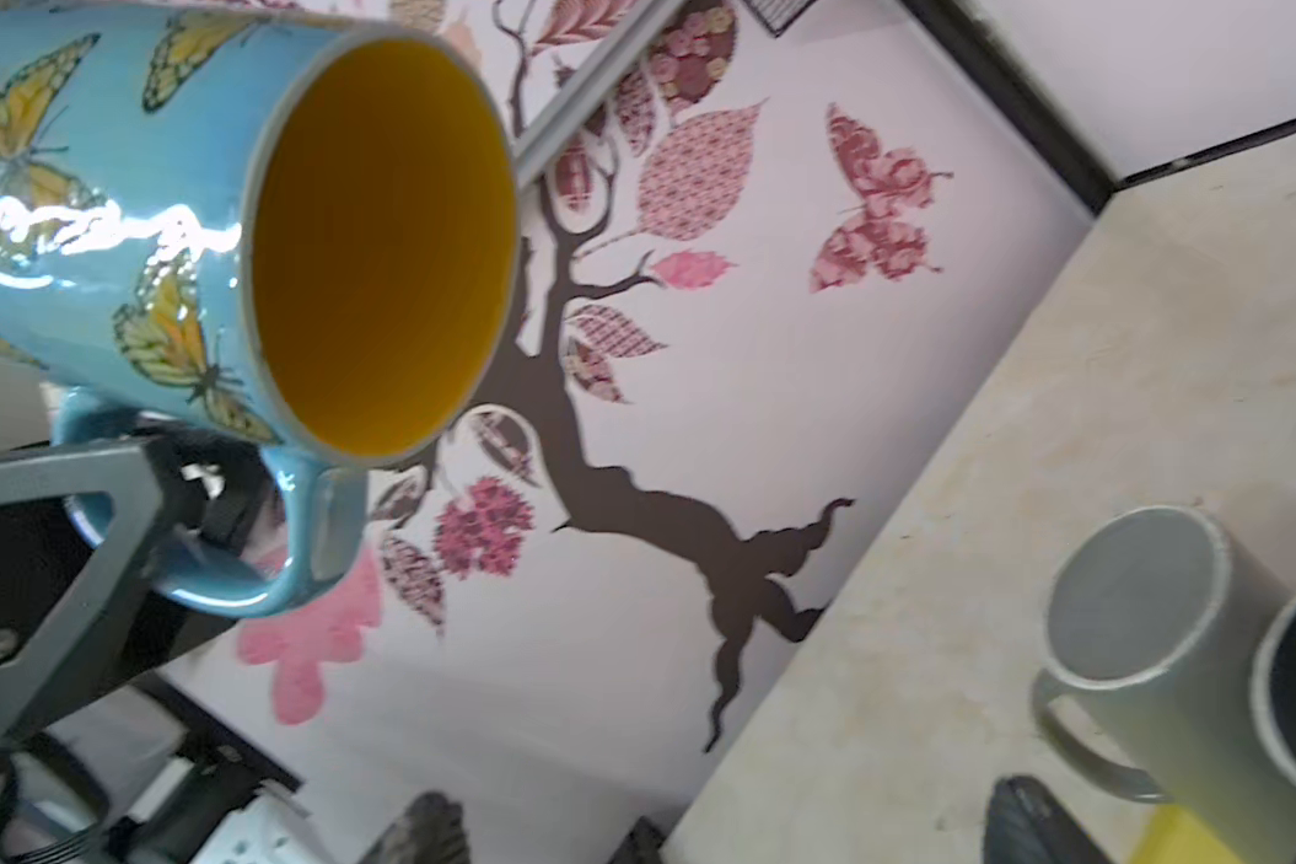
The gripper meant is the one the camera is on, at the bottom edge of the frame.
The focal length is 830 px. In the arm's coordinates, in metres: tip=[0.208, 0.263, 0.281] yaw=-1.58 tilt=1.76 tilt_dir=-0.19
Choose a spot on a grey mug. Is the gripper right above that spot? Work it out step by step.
Grey mug: at (1147, 599)
Where the gripper would land: below the picture
Error right in the picture ≈ 0.058 m
Error up in the picture ≈ 0.181 m
Picture right, in the arm's axes = (cos(yaw), sin(yaw)) = (cos(-1.58), sin(-1.58)) = (-0.009, -1.000)
Picture up, in the arm's axes = (-sin(yaw), cos(yaw)) = (1.000, -0.009)
Move = error right · picture right + error up · picture up = 0.058 · (-0.009, -1.000) + 0.181 · (1.000, -0.009) = (0.180, -0.060) m
Goal = tip + move = (0.208, 0.263) + (0.180, -0.060) = (0.388, 0.203) m
Distance to move = √(0.180² + (-0.060)²) = 0.190 m
Lined up (within 0.02 m)? 0.190 ≥ 0.02, so no
